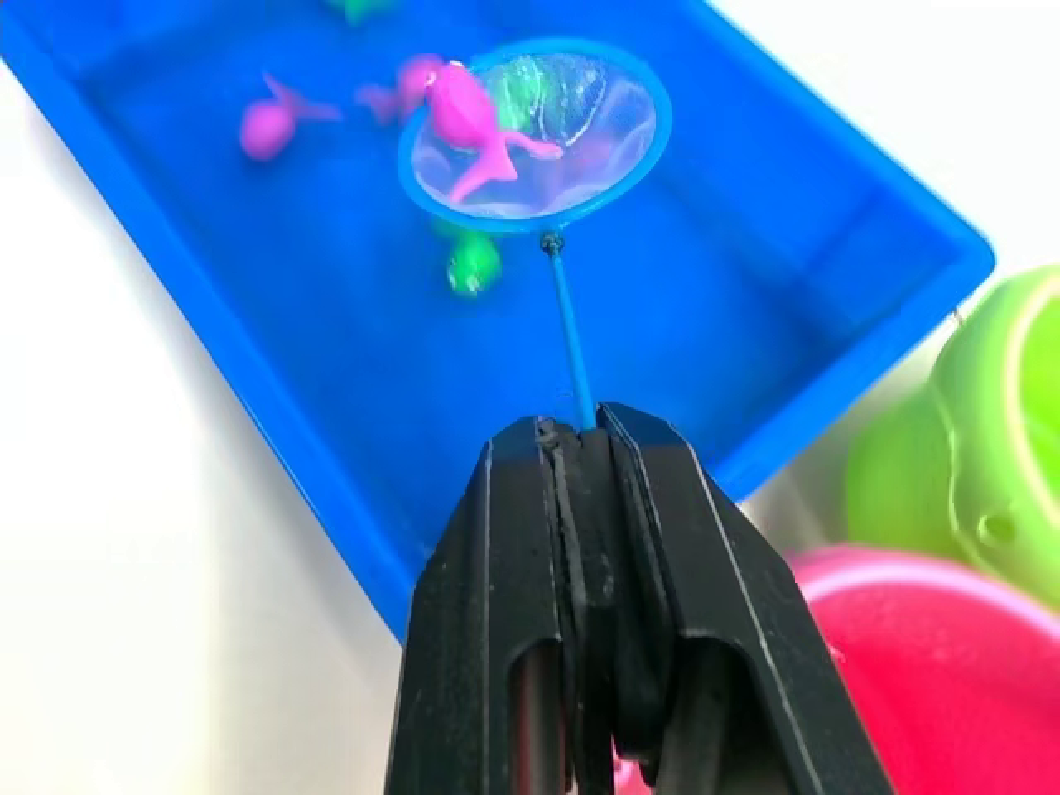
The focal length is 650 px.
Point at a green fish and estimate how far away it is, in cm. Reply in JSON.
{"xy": [476, 262], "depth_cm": 22.6}
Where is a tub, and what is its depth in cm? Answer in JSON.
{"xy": [838, 289], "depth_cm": 22.9}
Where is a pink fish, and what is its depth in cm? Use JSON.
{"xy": [469, 116], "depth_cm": 17.9}
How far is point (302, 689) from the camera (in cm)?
19.8
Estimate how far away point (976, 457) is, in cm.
15.9
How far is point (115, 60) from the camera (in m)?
0.252
